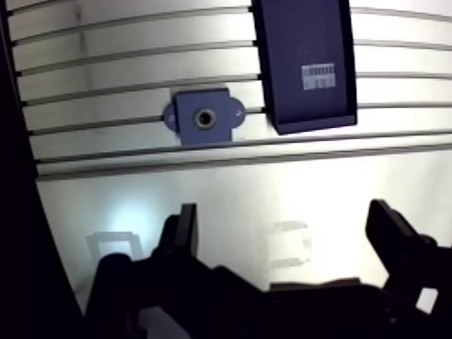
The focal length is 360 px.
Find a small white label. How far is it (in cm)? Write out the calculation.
Pixel: (318, 77)
Edge pixels: (317, 63), (320, 89)
Size in pixels = √((320 − 317)² + (89 − 63)²) = 26 px
Actual size ≈ 3.8 cm
Depth = focal length × actual size / size in pixels = 360 × 3.8 / 26 = 52.6 cm
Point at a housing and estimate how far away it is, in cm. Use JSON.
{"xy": [202, 115], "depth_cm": 49.9}
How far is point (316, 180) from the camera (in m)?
0.553
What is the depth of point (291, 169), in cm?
54.4
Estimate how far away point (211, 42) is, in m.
0.482
